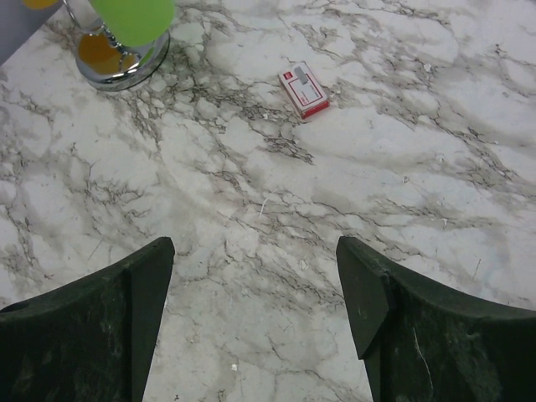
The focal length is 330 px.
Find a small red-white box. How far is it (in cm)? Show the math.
Position in the image: (310, 100)
Edges: (290, 98), (318, 82)
Span in the image = sqrt((318 - 290)^2 + (98 - 82)^2) = 32 px
True span: about 3.9 cm
Distance = focal length * true span / span in the image = 330 * 3.9 / 32 = 40.2 cm
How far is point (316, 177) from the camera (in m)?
0.38
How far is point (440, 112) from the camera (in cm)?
37.4
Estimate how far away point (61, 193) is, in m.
0.44
